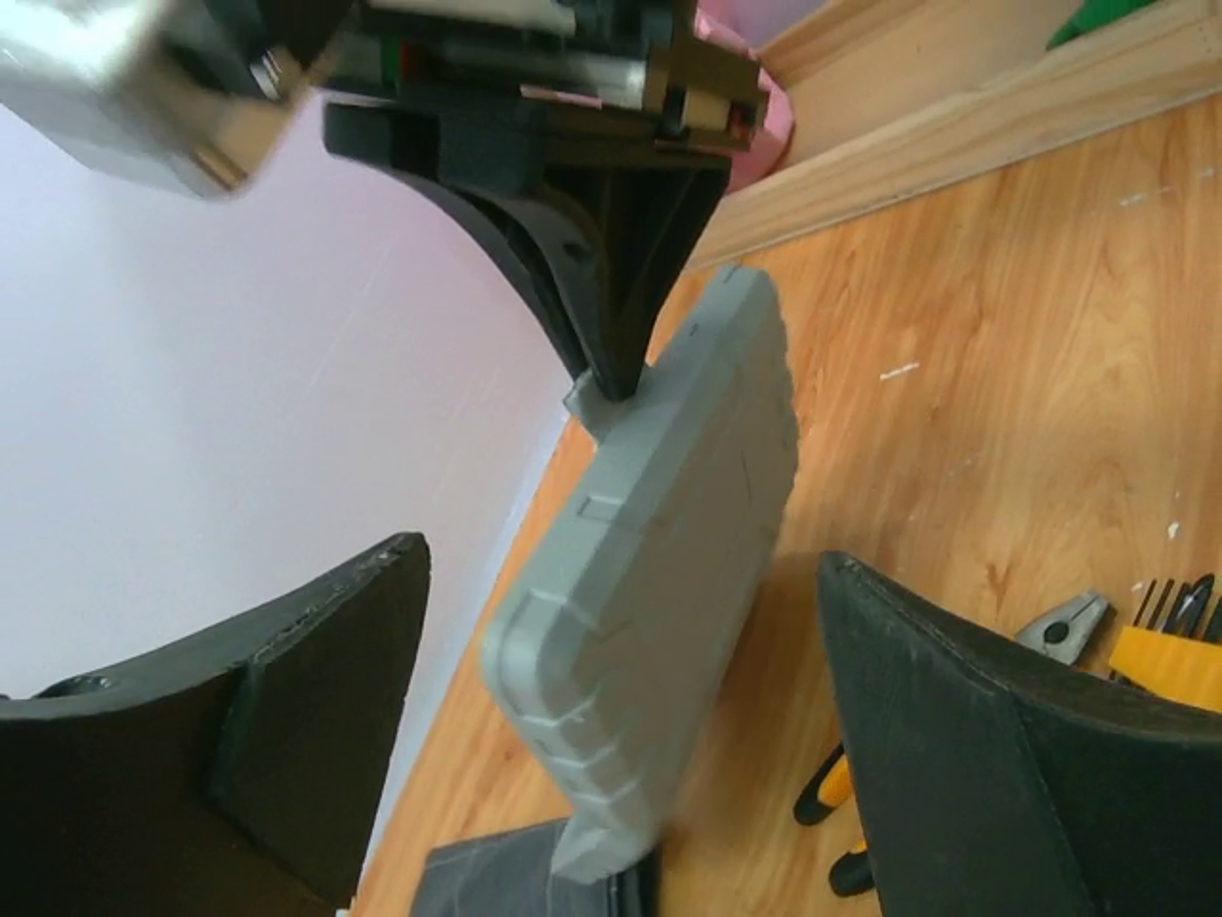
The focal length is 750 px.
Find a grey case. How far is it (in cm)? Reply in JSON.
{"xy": [613, 635], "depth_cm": 21.2}
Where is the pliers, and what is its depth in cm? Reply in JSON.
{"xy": [1058, 635], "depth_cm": 28.7}
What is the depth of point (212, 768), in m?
0.074
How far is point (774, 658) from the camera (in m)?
0.414
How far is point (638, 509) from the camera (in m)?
0.221
